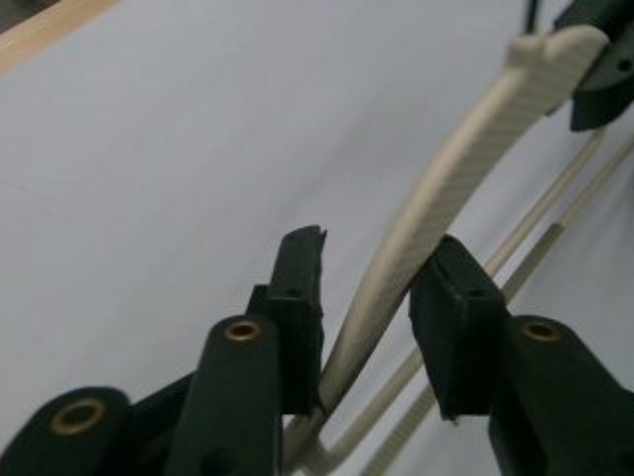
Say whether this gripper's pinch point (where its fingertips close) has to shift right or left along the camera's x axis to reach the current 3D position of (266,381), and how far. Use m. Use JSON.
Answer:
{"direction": "left", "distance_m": 0.019}

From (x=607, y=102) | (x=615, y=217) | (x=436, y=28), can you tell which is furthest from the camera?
(x=436, y=28)

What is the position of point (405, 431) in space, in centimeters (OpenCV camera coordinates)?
(4.0, 8.7, 19.3)

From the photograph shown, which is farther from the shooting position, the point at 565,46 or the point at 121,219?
the point at 121,219

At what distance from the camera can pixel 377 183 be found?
28.0 cm

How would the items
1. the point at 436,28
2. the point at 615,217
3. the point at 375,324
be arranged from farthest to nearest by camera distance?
the point at 436,28 > the point at 615,217 > the point at 375,324

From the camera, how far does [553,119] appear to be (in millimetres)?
307

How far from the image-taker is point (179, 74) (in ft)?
1.15

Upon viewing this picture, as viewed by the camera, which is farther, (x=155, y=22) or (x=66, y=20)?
(x=66, y=20)

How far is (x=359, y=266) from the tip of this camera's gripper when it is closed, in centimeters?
13.2

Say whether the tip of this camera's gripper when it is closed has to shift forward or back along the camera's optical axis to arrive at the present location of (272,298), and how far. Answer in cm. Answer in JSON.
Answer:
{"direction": "back", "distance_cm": 3.3}

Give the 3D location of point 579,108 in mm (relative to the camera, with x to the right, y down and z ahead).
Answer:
(70, -35, 113)

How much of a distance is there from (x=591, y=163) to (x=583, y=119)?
0.20 meters

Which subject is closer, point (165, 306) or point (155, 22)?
point (165, 306)

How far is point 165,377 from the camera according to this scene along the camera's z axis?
21.0 cm

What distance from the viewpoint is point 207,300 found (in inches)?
9.22

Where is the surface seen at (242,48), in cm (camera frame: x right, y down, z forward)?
(-6.4, -16.3, 36.9)

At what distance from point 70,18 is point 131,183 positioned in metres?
0.27

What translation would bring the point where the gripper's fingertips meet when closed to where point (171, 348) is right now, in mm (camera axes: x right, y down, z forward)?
(-85, 48, 105)

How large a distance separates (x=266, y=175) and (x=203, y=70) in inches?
5.16

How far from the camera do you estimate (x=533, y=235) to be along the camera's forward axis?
0.25 metres

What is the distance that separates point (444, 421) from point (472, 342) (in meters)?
0.14

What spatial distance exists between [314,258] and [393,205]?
18.2cm

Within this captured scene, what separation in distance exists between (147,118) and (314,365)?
29.2cm

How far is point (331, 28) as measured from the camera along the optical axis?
1.259ft

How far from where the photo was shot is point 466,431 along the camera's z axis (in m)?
0.19

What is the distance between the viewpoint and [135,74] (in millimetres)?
351
